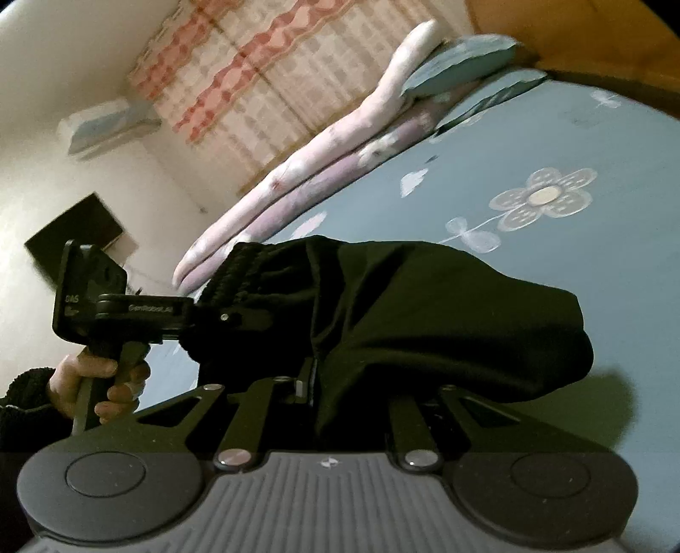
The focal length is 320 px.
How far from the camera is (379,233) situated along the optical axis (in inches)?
22.30

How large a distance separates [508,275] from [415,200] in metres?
0.334

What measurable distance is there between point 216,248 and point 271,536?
1584mm

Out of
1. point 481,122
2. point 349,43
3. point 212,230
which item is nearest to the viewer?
point 481,122

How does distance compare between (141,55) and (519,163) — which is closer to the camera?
(519,163)

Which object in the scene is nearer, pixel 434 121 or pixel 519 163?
pixel 519 163

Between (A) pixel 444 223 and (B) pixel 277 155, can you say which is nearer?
(A) pixel 444 223

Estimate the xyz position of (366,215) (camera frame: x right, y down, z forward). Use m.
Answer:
(0.079, -0.169, 0.690)

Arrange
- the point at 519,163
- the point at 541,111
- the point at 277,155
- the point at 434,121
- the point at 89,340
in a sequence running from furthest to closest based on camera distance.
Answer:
the point at 277,155, the point at 434,121, the point at 541,111, the point at 519,163, the point at 89,340

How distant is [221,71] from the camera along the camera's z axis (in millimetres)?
2139

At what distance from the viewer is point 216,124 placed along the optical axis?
2515mm

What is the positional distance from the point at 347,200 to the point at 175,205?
2346 mm

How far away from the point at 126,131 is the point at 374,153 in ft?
8.863

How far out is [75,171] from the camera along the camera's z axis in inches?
69.77

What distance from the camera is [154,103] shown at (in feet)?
7.934

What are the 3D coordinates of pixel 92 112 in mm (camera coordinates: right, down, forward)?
(-2116, -1594, 1855)

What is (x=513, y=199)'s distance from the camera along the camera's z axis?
36.5 centimetres

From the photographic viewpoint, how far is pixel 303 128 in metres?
2.411

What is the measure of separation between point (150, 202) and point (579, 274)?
2.933m

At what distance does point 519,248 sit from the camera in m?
0.297

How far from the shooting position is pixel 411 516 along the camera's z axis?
0.039 meters

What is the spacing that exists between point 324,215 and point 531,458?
3.067ft

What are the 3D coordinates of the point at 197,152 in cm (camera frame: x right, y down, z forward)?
(-133.6, -139.7, 274.8)
